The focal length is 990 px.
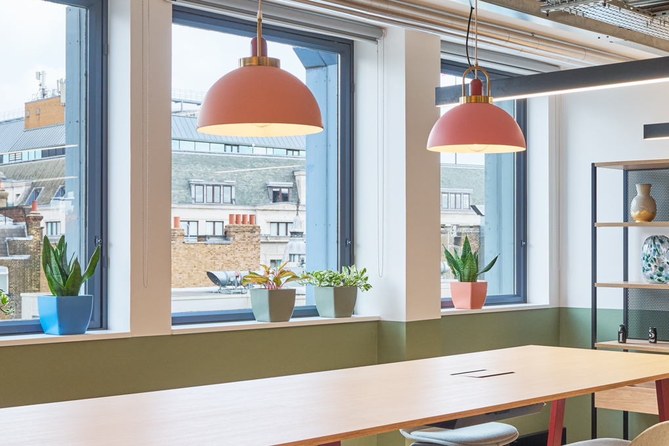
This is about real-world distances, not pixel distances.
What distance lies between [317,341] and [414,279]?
0.70 metres

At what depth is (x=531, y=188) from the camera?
7153 millimetres

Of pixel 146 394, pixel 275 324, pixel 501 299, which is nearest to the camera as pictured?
pixel 146 394

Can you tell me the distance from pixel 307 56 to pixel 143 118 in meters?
1.36

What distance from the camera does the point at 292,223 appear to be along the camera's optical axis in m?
5.74

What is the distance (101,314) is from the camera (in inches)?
192

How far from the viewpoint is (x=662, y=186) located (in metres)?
6.50

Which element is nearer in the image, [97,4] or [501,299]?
[97,4]

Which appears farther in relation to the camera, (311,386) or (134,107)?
(134,107)

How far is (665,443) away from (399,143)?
2834 mm

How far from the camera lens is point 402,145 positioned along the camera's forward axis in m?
5.70

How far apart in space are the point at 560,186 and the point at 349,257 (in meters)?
2.05

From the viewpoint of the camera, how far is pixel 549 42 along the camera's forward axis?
570 centimetres

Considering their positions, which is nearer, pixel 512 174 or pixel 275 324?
pixel 275 324

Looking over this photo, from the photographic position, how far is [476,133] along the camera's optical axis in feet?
11.5

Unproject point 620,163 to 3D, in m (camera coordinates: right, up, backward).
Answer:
(1.85, 0.39, -6.28)

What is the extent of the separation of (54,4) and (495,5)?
2.05m

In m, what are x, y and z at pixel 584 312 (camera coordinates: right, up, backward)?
(1.79, -0.64, -6.92)

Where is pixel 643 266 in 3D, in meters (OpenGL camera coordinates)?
(2.05, -0.29, -6.38)

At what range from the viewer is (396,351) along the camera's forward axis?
18.7 feet

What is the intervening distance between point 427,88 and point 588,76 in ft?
5.64

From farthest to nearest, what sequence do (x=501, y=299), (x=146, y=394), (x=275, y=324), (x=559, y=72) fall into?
(x=501, y=299), (x=275, y=324), (x=559, y=72), (x=146, y=394)

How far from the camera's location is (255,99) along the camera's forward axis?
2954mm
